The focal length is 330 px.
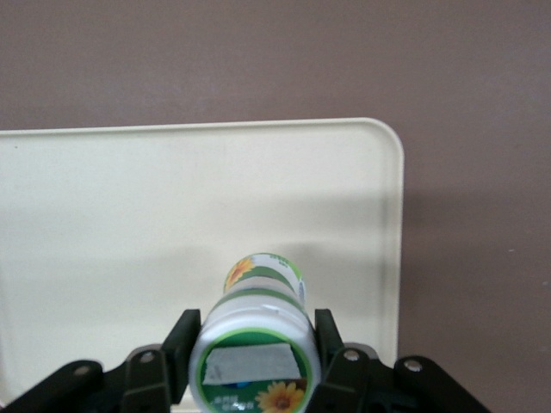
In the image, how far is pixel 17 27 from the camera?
0.271 m

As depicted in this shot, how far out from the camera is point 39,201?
293 mm

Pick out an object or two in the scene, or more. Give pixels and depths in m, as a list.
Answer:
- green gum (256, 345): 0.127 m

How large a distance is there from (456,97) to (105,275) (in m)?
0.348

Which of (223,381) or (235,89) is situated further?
(235,89)

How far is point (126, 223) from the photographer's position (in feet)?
0.972

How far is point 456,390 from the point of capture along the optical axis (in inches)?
3.43

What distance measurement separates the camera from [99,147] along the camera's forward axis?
28.5cm

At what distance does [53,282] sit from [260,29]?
29.3 cm

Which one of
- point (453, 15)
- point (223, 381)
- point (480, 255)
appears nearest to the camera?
point (223, 381)

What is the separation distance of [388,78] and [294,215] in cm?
14.0

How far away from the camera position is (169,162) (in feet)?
0.941

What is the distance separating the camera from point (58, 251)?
0.988 feet

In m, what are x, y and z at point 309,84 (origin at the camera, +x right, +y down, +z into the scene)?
(0.025, -0.102, 0.276)

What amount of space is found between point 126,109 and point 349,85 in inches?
7.47

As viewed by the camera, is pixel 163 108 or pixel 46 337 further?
pixel 46 337

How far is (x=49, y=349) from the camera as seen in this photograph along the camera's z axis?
0.318m

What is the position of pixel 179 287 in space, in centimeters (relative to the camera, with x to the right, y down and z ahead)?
(-9.2, 7.5, 30.6)
